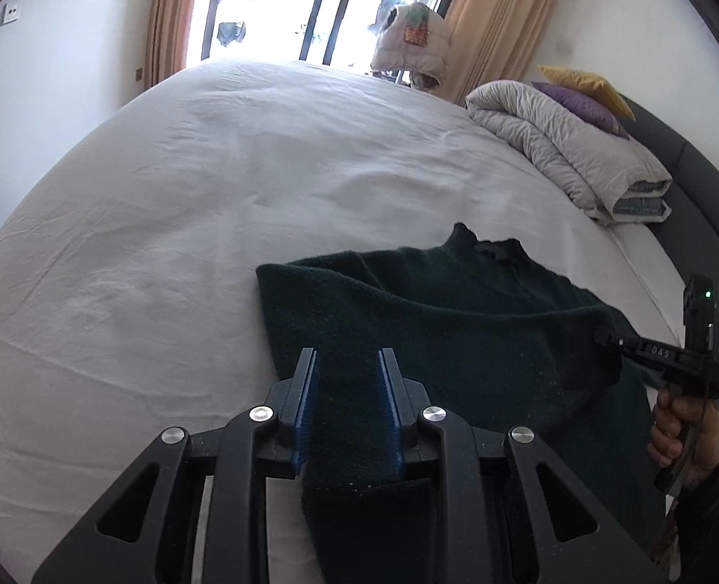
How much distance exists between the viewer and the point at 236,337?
180 mm

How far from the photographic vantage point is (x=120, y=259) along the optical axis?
0.565ft

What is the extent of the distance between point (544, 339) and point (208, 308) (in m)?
0.308

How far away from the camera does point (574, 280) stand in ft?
1.323

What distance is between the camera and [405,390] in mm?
92

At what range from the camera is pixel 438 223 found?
0.353 metres

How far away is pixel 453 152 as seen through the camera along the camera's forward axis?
591mm

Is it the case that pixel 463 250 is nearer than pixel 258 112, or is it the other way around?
pixel 463 250

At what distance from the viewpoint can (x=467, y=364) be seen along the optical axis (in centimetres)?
22.0

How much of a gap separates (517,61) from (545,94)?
57.59 inches

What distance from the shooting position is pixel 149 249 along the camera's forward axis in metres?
0.191

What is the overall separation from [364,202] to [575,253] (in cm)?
47.0

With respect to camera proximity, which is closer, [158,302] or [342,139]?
[158,302]

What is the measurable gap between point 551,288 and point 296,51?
243.9cm

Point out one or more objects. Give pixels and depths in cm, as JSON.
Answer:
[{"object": "rolled grey duvet", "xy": [571, 146], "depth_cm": 80.8}, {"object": "white bed sheet", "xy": [212, 203], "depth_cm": 24.9}]

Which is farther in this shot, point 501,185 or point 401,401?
point 501,185

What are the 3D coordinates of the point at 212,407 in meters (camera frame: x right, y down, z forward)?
(-0.084, 0.068, 0.147)

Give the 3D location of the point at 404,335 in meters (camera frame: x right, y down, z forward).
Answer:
(0.033, 0.032, 0.216)
